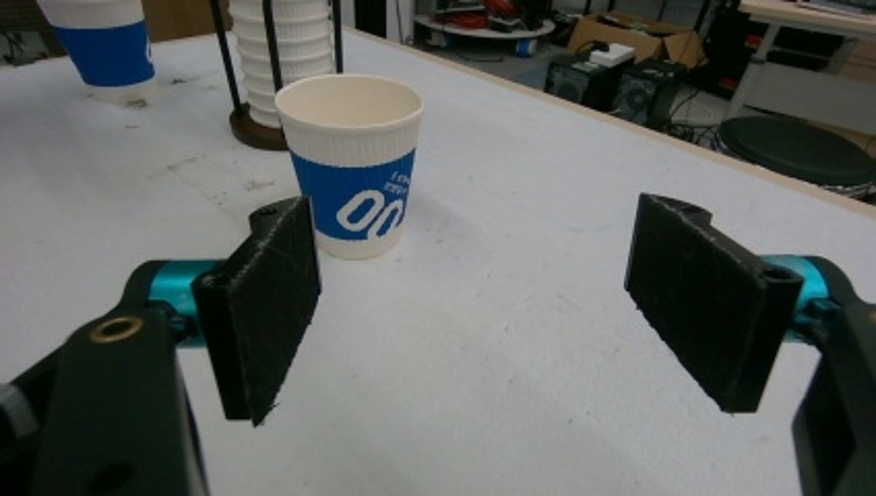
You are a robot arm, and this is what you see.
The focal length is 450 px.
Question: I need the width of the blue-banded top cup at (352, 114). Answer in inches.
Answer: around 2.5 inches

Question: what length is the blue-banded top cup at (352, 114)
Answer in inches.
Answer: around 4.3 inches

